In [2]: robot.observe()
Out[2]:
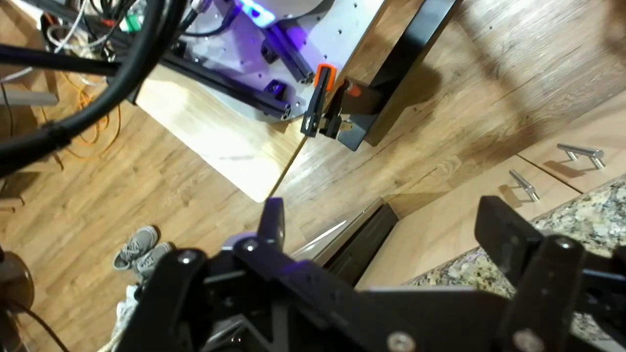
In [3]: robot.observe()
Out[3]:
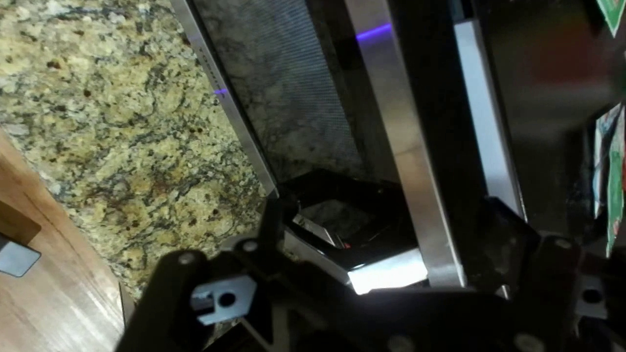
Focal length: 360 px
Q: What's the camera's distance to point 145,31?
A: 343 mm
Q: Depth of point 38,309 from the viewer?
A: 1085 mm
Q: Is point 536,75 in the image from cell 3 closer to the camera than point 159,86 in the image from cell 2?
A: Yep
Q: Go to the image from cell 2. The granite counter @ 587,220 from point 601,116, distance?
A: 648 mm
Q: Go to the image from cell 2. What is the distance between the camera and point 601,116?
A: 827 mm
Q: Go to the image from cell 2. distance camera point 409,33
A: 1106 mm
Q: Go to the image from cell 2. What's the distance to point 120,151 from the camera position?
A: 1743 mm
